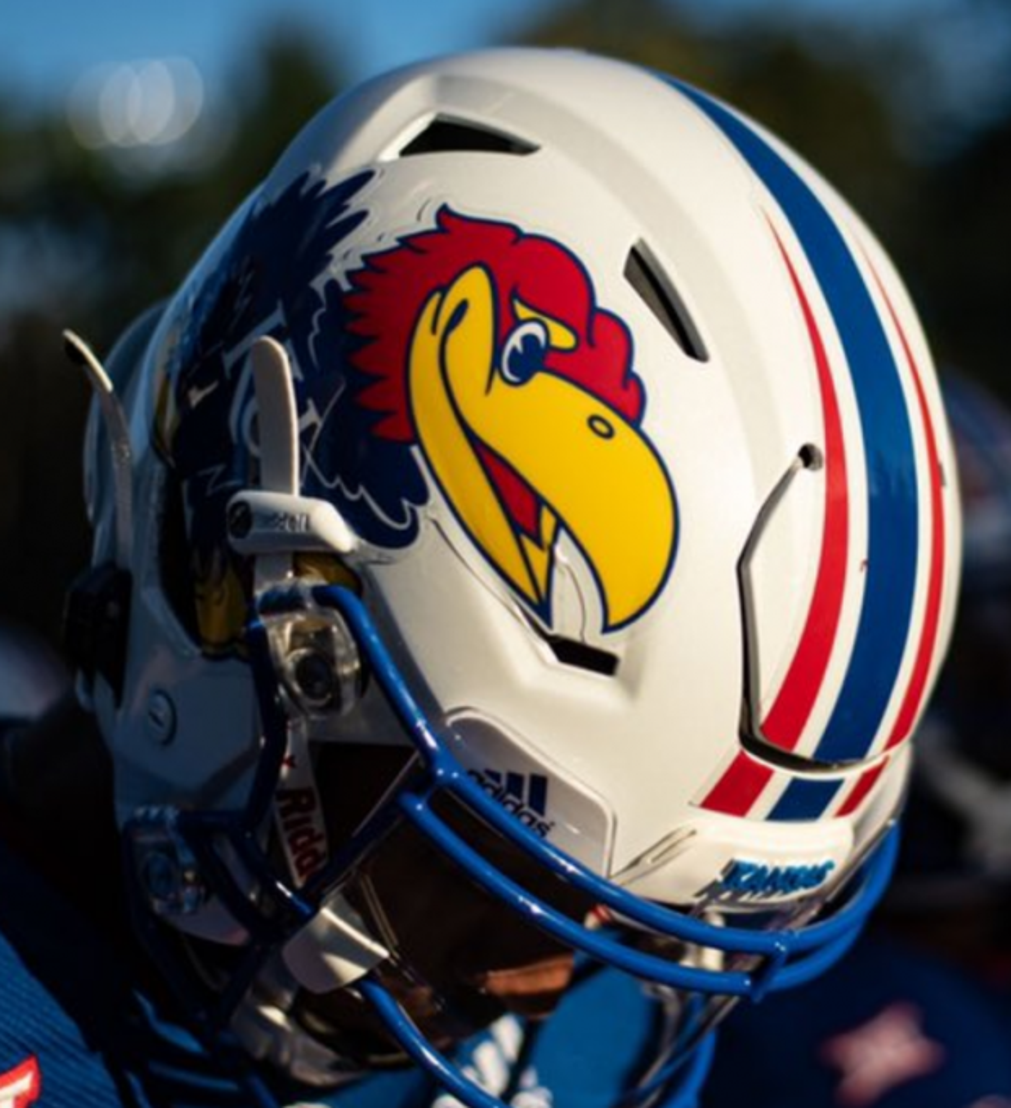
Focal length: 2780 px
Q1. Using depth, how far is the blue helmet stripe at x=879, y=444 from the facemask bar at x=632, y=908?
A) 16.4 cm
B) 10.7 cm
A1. A

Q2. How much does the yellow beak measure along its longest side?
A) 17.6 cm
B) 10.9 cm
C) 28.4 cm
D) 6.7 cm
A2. B

